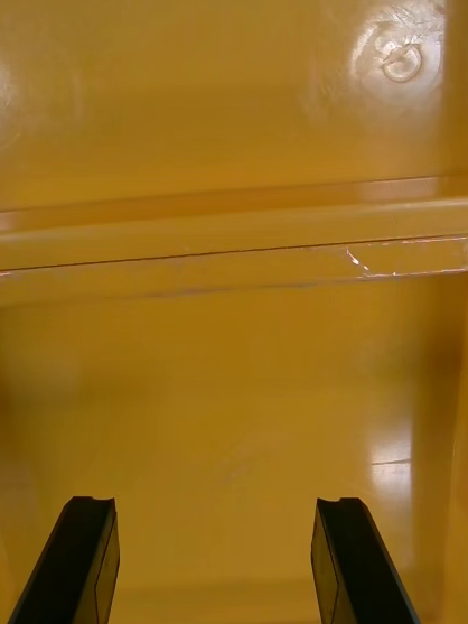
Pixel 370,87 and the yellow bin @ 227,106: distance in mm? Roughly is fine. 72 mm or so.
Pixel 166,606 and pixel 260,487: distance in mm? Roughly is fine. 122 mm or so.
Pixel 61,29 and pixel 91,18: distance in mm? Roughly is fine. 16 mm or so.
